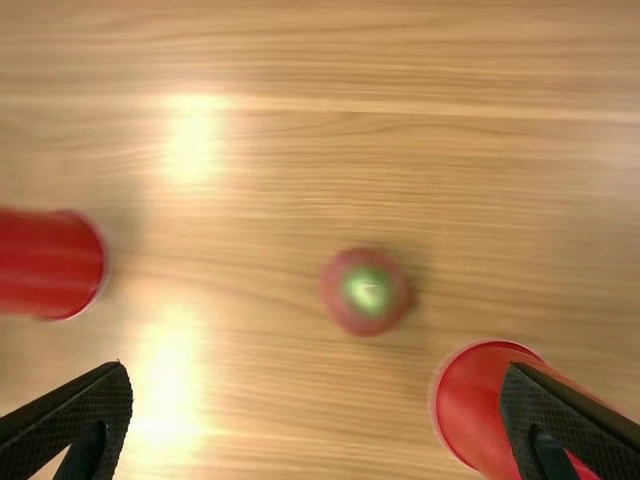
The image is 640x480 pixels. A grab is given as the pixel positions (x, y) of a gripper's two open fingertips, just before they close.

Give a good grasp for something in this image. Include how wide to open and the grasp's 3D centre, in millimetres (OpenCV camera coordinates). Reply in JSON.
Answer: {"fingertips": [[354, 250], [372, 346]], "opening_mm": 64, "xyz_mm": [33, 37, 258]}

